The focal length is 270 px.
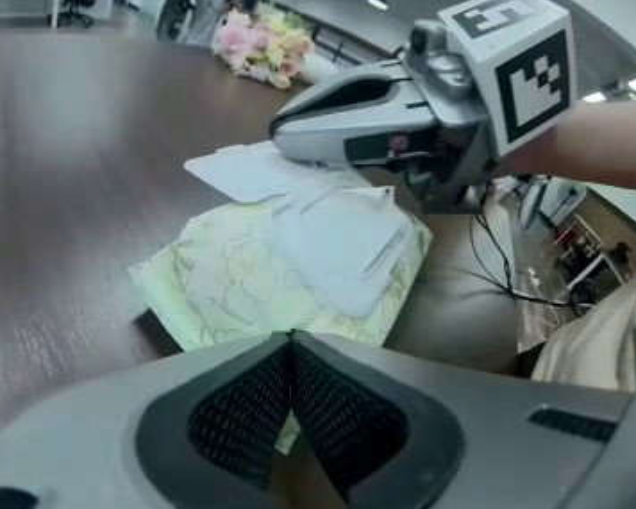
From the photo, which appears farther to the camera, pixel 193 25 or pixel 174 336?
pixel 193 25

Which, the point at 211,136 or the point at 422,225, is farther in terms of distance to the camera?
the point at 211,136

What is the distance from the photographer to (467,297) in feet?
0.939

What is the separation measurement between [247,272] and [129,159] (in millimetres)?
164

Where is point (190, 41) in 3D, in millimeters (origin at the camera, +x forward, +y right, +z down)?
(1535, -970, -1634)

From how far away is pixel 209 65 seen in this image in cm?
41.3

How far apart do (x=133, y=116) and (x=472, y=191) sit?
0.325m

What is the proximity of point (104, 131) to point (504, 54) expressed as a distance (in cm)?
30.0

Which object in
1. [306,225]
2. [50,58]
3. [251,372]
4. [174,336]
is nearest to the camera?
[251,372]

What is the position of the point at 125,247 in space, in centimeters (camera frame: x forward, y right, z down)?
(14.1, -11.6, 0.0)

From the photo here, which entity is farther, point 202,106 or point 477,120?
point 202,106

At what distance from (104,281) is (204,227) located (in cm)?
7.1

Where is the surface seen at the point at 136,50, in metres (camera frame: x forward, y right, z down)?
(0.319, -0.312, -0.346)

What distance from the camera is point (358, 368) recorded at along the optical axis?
84mm

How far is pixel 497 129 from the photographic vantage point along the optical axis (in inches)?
4.92

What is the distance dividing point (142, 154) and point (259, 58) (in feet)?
1.296

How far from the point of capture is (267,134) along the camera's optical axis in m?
0.317

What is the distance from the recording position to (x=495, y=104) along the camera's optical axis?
0.374 feet

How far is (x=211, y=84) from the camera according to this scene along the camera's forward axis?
0.350m

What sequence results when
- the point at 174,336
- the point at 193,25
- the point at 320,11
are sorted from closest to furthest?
the point at 174,336, the point at 193,25, the point at 320,11

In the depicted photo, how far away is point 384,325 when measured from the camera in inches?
5.28

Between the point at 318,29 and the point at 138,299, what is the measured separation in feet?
10.661

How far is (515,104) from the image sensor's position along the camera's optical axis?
0.113 m
